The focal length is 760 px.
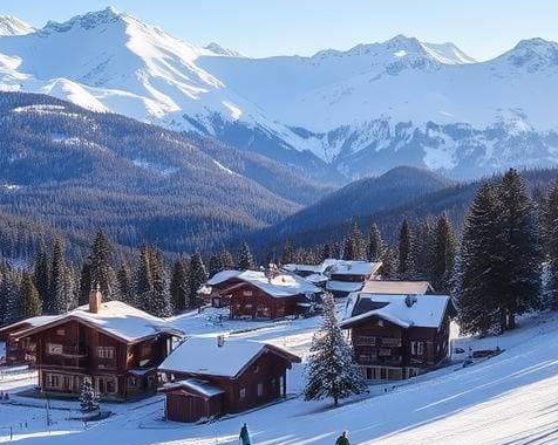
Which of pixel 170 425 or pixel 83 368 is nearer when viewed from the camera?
pixel 170 425

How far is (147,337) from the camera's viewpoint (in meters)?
65.6

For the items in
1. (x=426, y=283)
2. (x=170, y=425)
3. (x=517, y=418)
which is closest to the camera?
(x=517, y=418)

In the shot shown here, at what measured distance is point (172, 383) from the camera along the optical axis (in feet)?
176

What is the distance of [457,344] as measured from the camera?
2681 inches

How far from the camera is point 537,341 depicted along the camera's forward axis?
176 ft

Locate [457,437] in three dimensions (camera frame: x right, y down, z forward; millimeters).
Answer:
(6468, 7690, 28228)

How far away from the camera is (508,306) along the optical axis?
211 feet

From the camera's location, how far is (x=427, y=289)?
77.8 m

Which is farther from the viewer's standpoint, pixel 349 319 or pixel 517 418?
pixel 349 319

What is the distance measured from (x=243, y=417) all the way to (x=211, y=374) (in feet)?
17.6

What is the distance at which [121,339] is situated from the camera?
63470 mm

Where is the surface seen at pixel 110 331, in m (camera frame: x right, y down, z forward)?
(-13.78, 8.86, 63.94)

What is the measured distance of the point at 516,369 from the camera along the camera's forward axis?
136ft

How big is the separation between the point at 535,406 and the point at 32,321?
51.3 metres

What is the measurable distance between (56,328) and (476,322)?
35577 mm

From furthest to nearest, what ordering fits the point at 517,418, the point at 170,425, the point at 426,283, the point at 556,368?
the point at 426,283, the point at 170,425, the point at 556,368, the point at 517,418

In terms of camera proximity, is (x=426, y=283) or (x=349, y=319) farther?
(x=426, y=283)

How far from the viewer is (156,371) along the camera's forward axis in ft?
201

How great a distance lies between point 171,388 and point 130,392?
13.5 m

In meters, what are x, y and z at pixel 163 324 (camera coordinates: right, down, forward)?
(-10.15, 8.91, 68.55)

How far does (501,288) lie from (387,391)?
57.8 ft

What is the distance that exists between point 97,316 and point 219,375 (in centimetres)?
1656
